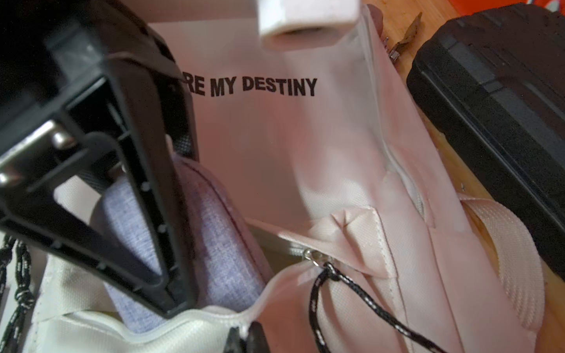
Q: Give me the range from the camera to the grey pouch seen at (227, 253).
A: 3.8 inches
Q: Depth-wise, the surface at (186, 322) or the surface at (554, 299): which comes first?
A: the surface at (186, 322)
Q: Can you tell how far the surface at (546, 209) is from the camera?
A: 9.0 inches
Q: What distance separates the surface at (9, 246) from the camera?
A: 6.7 inches
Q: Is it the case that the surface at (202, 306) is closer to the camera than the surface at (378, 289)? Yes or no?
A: yes
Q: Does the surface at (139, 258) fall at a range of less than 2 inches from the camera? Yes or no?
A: no
